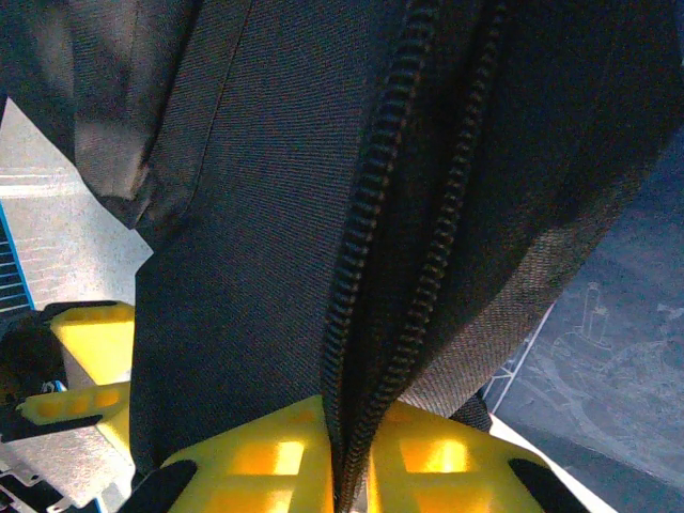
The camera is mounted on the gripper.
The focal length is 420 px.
Question: Please compute the straight-line distance between pixel (611,202) and pixel (71,359). (Unit: mm)
Answer: The distance is about 287 millimetres.

Question: Looking from the camera, how much further away is pixel (297,206) than pixel (611,202)? (Unit: mm)
Answer: Estimated 60 millimetres.

Question: Taking depth into account, what's the distance between pixel (135,93) and pixel (137,46)? (Unit: mm)
Answer: The distance is about 25 millimetres.

Question: What distance separates pixel (297,206) from pixel (283,299)? (Unit: mm)
Answer: Estimated: 38 millimetres.

Question: Could you check which is nearer to the camera, pixel (135,93) or pixel (283,299)?
Answer: Pixel (283,299), by the look of it.

Question: Compared with pixel (71,359), is pixel (137,46) farther from the camera?
Answer: No

